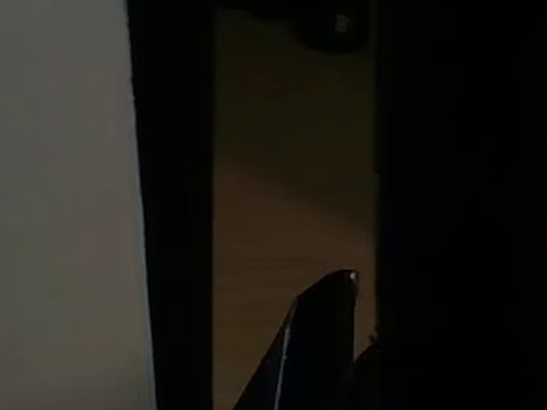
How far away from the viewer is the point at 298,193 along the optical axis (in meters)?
0.858

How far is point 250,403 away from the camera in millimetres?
78

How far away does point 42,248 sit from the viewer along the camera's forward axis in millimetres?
397

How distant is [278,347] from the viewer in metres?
0.085

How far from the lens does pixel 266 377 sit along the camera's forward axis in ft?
0.265
